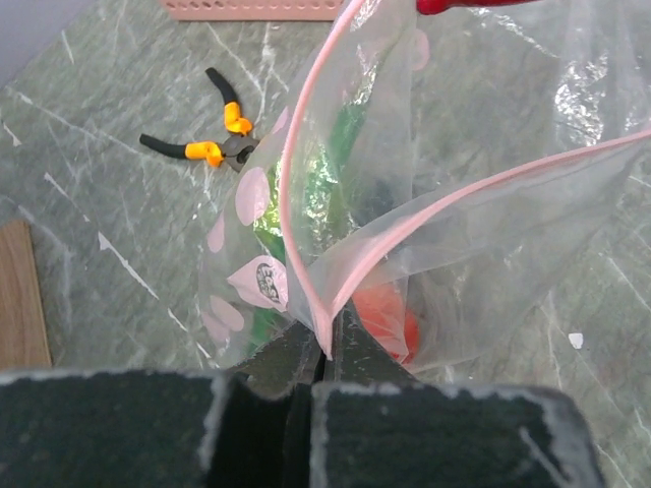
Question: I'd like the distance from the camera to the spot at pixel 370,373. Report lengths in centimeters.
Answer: It's 7.8 centimeters away.

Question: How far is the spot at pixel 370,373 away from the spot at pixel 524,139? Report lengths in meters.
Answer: It's about 0.290 meters.

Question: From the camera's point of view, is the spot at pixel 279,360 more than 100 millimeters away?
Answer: No.

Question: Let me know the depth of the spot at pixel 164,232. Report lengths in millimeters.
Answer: It's roughly 388 millimeters from the lens.

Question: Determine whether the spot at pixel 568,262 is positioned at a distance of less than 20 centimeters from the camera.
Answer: No.

